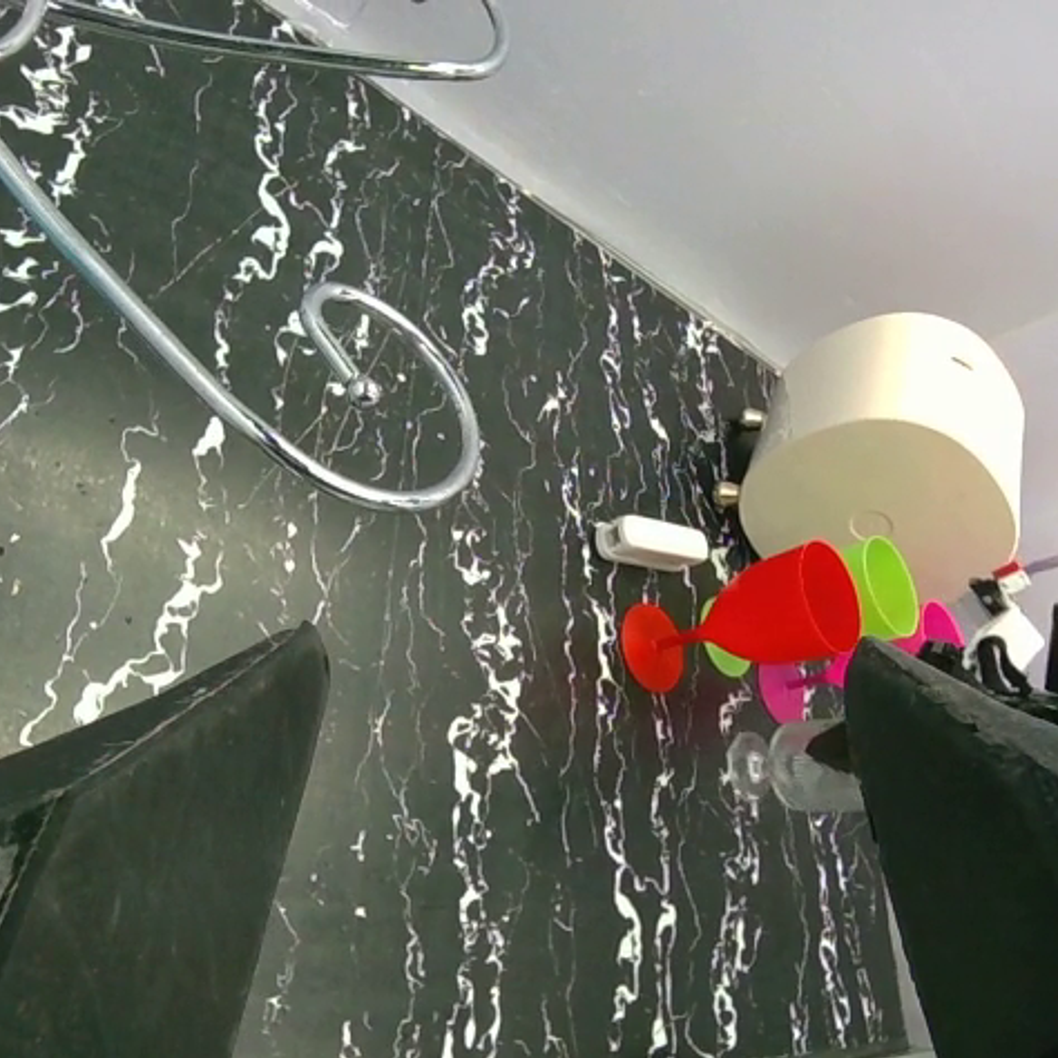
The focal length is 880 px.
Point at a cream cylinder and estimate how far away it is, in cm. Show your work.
Location: (891, 436)
Edge pixels: (768, 413), (1018, 482)
Apparent span = sqrt((1018 - 768)**2 + (482 - 413)**2) = 259 px
Actual span ~ 22.4 cm
Depth = focal length * actual span / apparent span = 880 * 22.4 / 259 = 76.1 cm
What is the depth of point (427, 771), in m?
0.528
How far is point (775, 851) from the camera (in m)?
0.752
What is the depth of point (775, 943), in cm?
71.4
